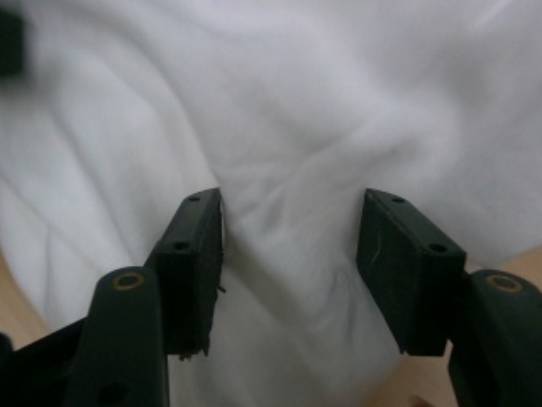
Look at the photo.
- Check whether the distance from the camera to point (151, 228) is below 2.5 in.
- nope
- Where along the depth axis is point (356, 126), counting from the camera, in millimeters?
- That's 116 mm.
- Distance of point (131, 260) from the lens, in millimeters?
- I'd say 114 mm.
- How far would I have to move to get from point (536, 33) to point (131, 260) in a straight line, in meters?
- Best guess: 0.145 m.
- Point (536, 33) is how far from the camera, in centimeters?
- 11.8 cm from the camera.
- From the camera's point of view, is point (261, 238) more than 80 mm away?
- yep
